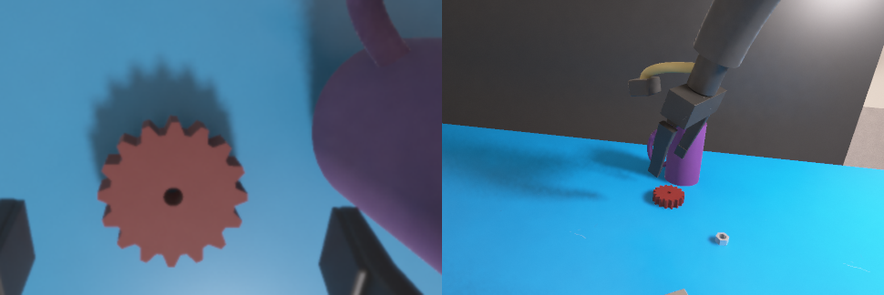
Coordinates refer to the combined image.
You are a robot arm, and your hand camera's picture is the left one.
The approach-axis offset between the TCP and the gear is 4.2 centimeters.
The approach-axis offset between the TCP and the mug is 1.3 centimeters.
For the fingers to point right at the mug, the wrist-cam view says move up.
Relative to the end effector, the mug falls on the right.
